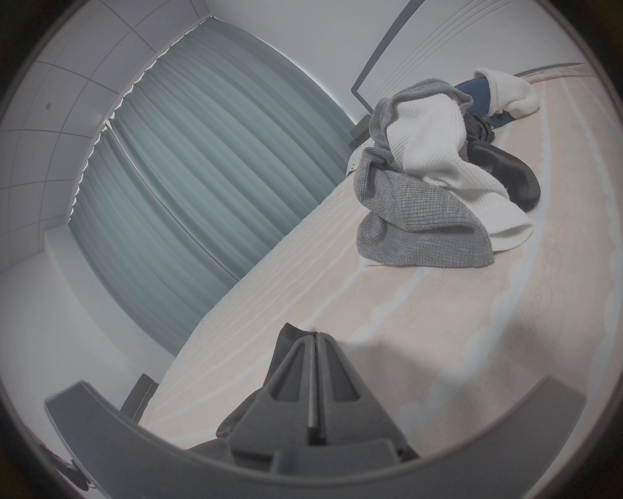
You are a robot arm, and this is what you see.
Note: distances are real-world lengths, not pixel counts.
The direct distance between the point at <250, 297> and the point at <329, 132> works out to 142 centimetres.
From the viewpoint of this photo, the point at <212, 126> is 109 centimetres away.
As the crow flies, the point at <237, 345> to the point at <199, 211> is 136 centimetres.
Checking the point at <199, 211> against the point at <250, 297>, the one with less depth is the point at <250, 297>.
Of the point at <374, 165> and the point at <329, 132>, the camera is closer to the point at <374, 165>.
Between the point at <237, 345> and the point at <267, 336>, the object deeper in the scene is the point at <237, 345>.
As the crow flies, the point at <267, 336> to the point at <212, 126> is 162 centimetres.
